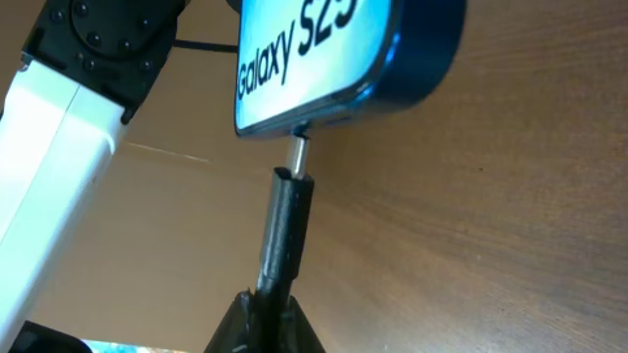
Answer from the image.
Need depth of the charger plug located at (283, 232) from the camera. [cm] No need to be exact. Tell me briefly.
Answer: About 9 cm.
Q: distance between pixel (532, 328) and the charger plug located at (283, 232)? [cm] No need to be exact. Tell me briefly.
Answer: Around 30 cm, point to point.
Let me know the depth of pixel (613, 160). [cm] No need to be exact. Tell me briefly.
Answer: It's roughly 29 cm from the lens.
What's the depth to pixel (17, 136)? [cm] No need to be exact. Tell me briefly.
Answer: Roughly 20 cm.
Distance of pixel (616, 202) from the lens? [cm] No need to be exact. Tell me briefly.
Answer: Maybe 28 cm.
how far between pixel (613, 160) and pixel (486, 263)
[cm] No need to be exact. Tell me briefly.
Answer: Looks like 12 cm.
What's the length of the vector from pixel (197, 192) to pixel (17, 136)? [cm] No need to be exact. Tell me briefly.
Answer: It's about 69 cm.
